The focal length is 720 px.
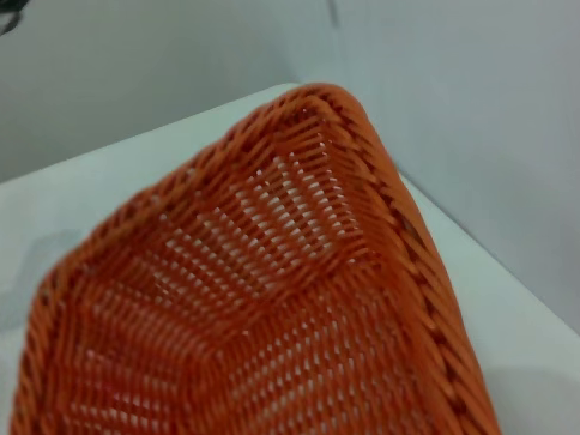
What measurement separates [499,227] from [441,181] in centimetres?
8.2

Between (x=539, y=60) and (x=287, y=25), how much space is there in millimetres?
471

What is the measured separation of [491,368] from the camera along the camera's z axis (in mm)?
471

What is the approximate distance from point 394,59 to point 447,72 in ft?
0.282

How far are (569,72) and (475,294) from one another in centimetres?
20.6

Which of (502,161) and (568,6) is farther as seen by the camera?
(502,161)

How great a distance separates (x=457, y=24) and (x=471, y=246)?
18.7 cm

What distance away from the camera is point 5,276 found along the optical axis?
0.682 metres

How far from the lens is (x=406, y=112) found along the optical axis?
1.978ft

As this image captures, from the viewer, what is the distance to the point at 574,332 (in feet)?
1.576

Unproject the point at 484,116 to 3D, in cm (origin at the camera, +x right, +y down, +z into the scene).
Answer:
(12.9, -6.7, 47.8)

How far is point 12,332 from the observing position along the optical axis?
24.07 inches

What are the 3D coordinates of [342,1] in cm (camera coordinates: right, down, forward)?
(4.6, -18.9, 63.6)

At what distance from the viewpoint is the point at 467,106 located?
0.494m

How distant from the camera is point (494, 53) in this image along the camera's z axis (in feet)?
1.424

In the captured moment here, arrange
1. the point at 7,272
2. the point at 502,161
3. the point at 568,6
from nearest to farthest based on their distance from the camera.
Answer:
the point at 568,6
the point at 502,161
the point at 7,272

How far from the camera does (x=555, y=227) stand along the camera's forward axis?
452mm

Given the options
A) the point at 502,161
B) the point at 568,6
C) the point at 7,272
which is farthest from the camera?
the point at 7,272

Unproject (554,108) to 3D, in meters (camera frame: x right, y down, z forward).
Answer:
(0.146, -0.060, 0.398)

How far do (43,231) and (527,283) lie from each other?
468 millimetres

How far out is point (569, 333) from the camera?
48.2 centimetres

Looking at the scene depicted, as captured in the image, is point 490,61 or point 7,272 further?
point 7,272
